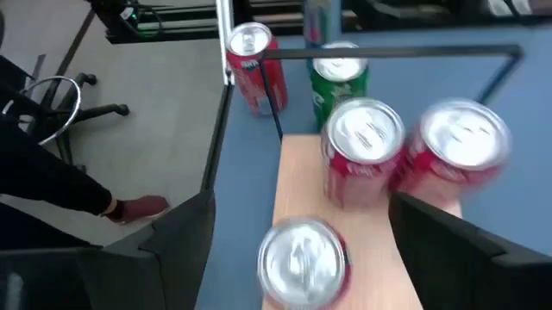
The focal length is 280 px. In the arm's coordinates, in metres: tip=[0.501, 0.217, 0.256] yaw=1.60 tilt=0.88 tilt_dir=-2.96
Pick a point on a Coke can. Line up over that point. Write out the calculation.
Coke can: at (304, 265)
Where the gripper would land: (319, 243)
Gap right in the picture ≈ -0.010 m
Gap up in the picture ≈ -0.013 m
Picture right, in the arm's axes = (cos(yaw), sin(yaw)) = (cos(1.60), sin(1.60)) = (-0.029, 1.000)
Picture up, in the arm's axes = (-sin(yaw), cos(yaw)) = (-1.000, -0.029)
Move = gap right × picture right + gap up × picture up = -0.010 × (-0.029, 1.000) + (-0.013) × (-1.000, -0.029) = (0.013, -0.010) m
New position = tip + move = (0.501, 0.217) + (0.013, -0.010) = (0.514, 0.207) m
Distance to move = √(0.013² + (-0.010)²) = 0.016 m
Lined up to begin with (within 0.02 m)? 0.016 < 0.02, so yes
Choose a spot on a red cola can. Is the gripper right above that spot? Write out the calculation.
Red cola can: at (459, 145)
Where the gripper would land: (319, 243)
Gap right in the picture ≈ 0.100 m
Gap up in the picture ≈ 0.062 m
Picture right, in the arm's axes = (cos(yaw), sin(yaw)) = (cos(1.60), sin(1.60)) = (-0.029, 1.000)
Picture up, in the arm's axes = (-sin(yaw), cos(yaw)) = (-1.000, -0.029)
Move = gap right × picture right + gap up × picture up = 0.100 × (-0.029, 1.000) + 0.062 × (-1.000, -0.029) = (-0.065, 0.098) m
New position = tip + move = (0.501, 0.217) + (-0.065, 0.098) = (0.436, 0.315) m
Distance to move = √((-0.065)² + 0.098²) = 0.118 m
Lined up (within 0.02 m)? 0.118 ≥ 0.02, so no
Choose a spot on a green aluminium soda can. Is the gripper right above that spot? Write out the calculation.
Green aluminium soda can: at (340, 73)
Where the gripper would land: (319, 243)
Gap right in the picture ≈ 0.031 m
Gap up in the picture ≈ 0.176 m
Picture right, in the arm's axes = (cos(yaw), sin(yaw)) = (cos(1.60), sin(1.60)) = (-0.029, 1.000)
Picture up, in the arm's axes = (-sin(yaw), cos(yaw)) = (-1.000, -0.029)
Move = gap right × picture right + gap up × picture up = 0.031 × (-0.029, 1.000) + 0.176 × (-1.000, -0.029) = (-0.177, 0.026) m
New position = tip + move = (0.501, 0.217) + (-0.177, 0.026) = (0.324, 0.243) m
Distance to move = √((-0.177)² + 0.026²) = 0.179 m
Lined up (within 0.02 m)? 0.179 ≥ 0.02, so no
